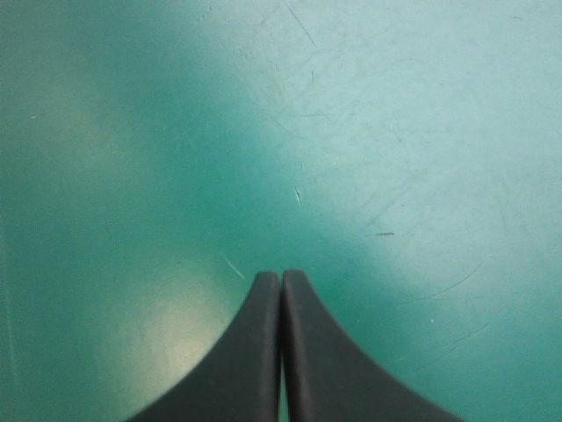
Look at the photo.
**For my depth test, please say which of the spot at (x=254, y=290) and the spot at (x=464, y=239) is the farther object. Use a full sentence.**
Of the spot at (x=254, y=290) and the spot at (x=464, y=239), the one sitting further away is the spot at (x=464, y=239).

**the depth at the spot at (x=201, y=327)? Use cm. Roughly is fine. Use a full sentence.**
The camera is separated from the spot at (x=201, y=327) by 23 centimeters.

**Looking at this photo, what's the depth of the spot at (x=155, y=60)? Use cm. Roughly is fine. Use a full sentence.**
In this image, the depth of the spot at (x=155, y=60) is roughly 25 centimeters.

